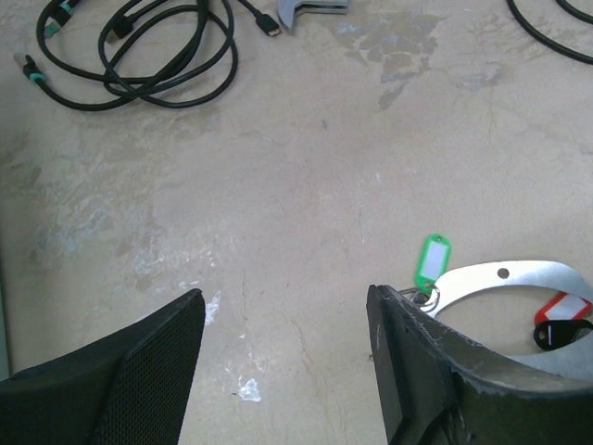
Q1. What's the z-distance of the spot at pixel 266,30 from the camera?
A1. Around 39.1 cm.

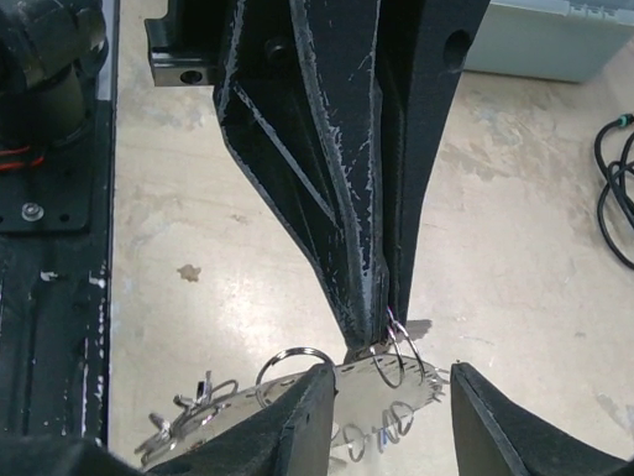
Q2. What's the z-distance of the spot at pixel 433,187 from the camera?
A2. Around 49.5 cm.

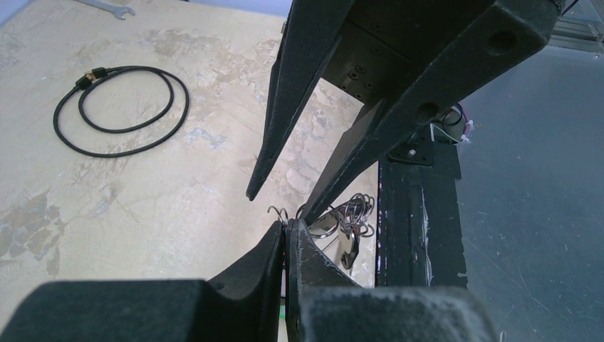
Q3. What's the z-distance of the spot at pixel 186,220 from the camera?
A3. Around 38.9 cm.

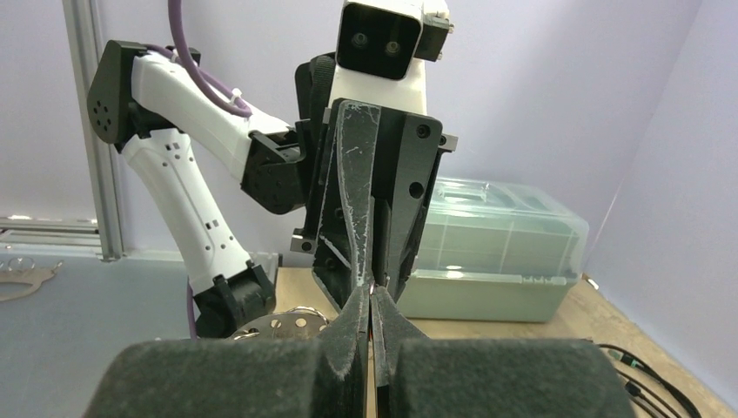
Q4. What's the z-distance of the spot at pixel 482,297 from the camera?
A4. Around 64.7 cm.

